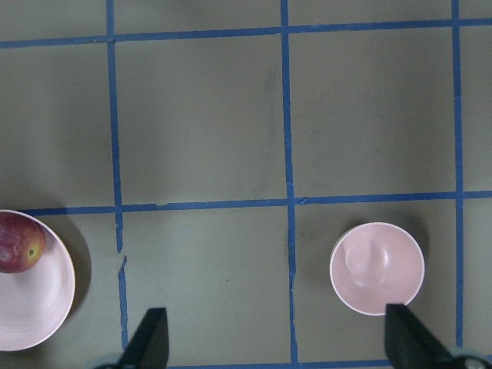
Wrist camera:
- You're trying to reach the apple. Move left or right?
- Left.
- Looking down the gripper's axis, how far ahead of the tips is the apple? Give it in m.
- Roughly 0.280 m.
